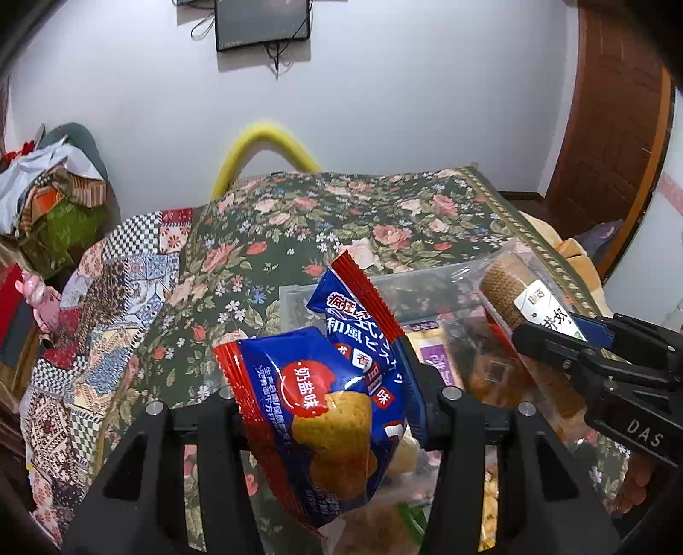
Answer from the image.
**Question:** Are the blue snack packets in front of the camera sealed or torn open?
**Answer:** Sealed

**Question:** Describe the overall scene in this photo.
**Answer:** Black gripper parts are in the foreground, with blue and red snack packets between them and a clear plastic container of packaged food behind. Beneath them is a dark floral cover, with a patchwork-patterned fabric on the left. The background shows a plain pale wall and a brown door on the right.

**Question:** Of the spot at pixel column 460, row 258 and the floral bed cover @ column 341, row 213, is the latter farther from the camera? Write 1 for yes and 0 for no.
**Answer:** 1

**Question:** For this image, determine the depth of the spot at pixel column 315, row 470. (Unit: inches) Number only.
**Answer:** 2.6

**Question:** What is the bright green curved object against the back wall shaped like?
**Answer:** The curved object against the back wall is yellow, not green, and it is shaped like an arch.

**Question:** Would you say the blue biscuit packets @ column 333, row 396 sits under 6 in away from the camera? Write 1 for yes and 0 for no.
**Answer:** 1

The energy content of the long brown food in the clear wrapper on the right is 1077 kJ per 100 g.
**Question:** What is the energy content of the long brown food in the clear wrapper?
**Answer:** Its energy content is 1077 kJ per 100 g.

